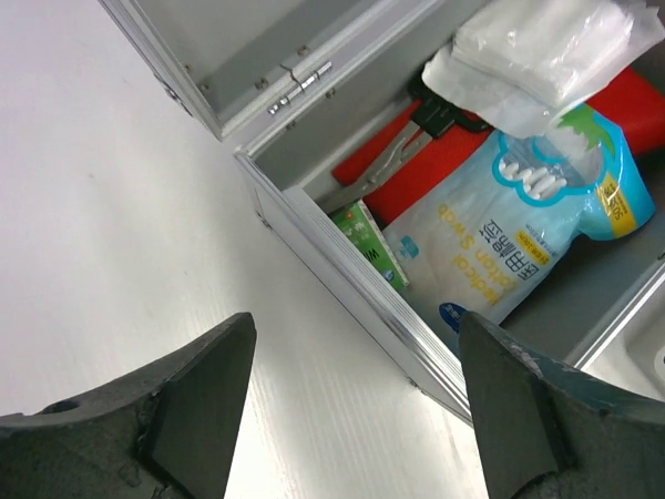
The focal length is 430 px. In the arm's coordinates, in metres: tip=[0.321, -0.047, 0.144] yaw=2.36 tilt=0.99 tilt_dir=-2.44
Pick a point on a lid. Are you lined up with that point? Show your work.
Lid: at (223, 55)
Going straight down, the gripper lands at: (329, 317)
Error right in the picture ≈ -0.051 m
Error up in the picture ≈ 0.106 m
Picture right, in the arm's axes = (cos(yaw), sin(yaw)) = (cos(2.36), sin(2.36)) = (-0.710, 0.704)
Picture up, in the arm's axes = (-sin(yaw), cos(yaw)) = (-0.704, -0.710)
Move = error right * picture right + error up * picture up = -0.051 * (-0.710, 0.704) + 0.106 * (-0.704, -0.710) = (-0.038, -0.111) m
Goal = tip + move = (0.321, -0.047) + (-0.038, -0.111) = (0.283, -0.158) m
Distance to move = sqrt((-0.038)^2 + (-0.111)^2) = 0.117 m
Lined up (within 0.02 m)? 0.117 >= 0.02, so no
